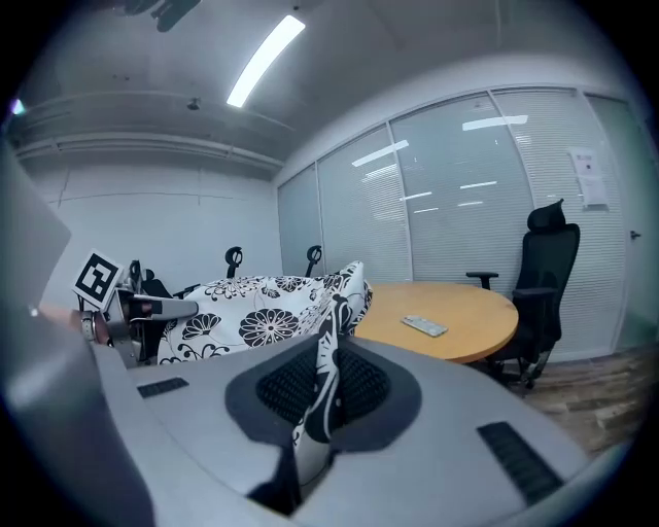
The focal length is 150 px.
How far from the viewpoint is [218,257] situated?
1.98m

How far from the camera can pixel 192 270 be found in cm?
170.1

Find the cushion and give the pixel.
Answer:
[248,310]
